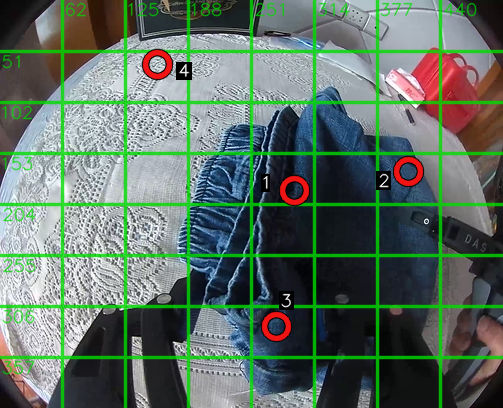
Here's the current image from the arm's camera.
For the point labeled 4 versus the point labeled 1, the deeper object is the point labeled 4.
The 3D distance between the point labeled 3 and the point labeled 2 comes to 7 inches.
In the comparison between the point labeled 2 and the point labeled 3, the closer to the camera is the point labeled 3.
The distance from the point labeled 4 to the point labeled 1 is 12 inches.
